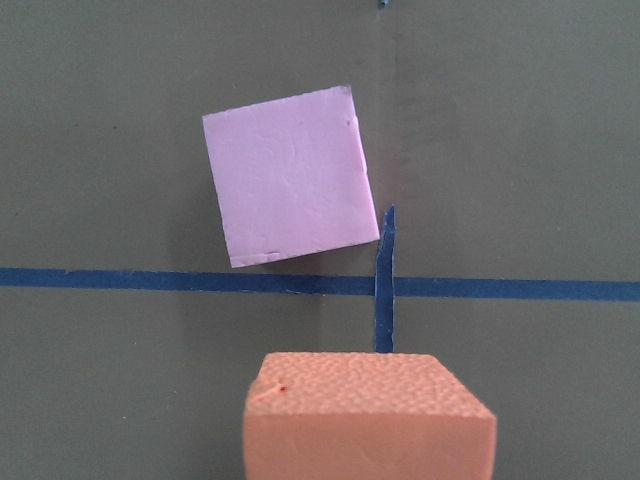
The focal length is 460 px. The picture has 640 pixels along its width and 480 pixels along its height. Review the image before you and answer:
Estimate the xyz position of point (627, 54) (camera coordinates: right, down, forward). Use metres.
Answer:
(0.140, -0.085, 0.210)

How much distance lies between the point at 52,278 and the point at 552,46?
10.11 inches

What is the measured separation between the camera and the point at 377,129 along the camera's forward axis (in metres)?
0.21

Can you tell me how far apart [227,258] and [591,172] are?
17.0 cm

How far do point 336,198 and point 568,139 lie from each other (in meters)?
0.12

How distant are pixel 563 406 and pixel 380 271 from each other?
101 mm

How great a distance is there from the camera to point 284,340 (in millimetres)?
213

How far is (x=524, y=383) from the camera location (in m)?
0.21

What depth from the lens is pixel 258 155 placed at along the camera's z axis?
0.16 meters

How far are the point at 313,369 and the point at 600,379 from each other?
0.533 ft

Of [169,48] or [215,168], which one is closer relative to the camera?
[215,168]

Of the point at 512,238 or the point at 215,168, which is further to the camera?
the point at 512,238

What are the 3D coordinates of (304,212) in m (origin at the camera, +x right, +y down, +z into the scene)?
(-0.005, -0.010, 0.162)

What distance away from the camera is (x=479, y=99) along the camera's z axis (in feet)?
0.69

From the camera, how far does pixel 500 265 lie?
20.9 centimetres

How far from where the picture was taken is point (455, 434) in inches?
3.56

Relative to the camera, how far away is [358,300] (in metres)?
0.21

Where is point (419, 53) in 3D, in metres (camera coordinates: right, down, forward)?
(0.046, -0.087, 0.214)

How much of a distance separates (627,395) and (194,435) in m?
0.20

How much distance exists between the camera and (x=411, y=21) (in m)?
0.21

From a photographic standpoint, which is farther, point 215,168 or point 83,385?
point 83,385
